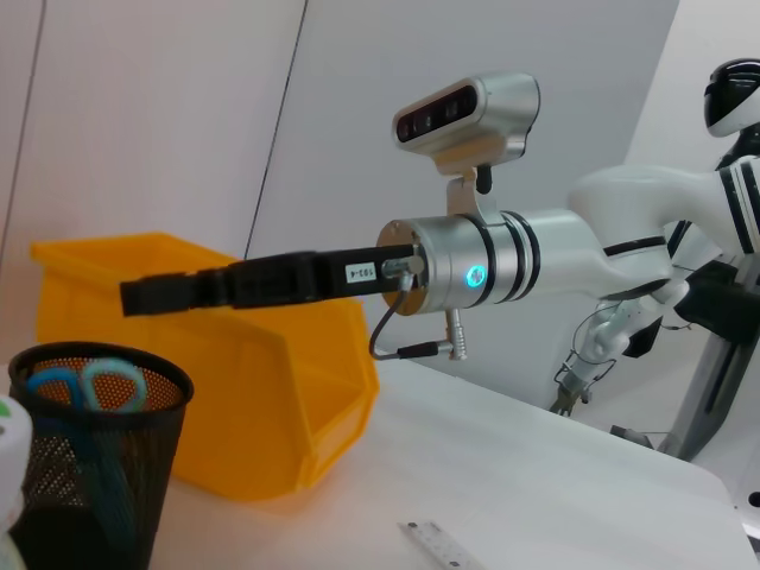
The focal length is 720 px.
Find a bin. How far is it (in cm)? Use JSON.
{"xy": [251, 393], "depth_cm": 43.8}
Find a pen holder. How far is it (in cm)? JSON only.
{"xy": [83, 487], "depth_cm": 32.8}
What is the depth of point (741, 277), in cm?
206.8
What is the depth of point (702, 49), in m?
2.44
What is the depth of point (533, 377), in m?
0.86
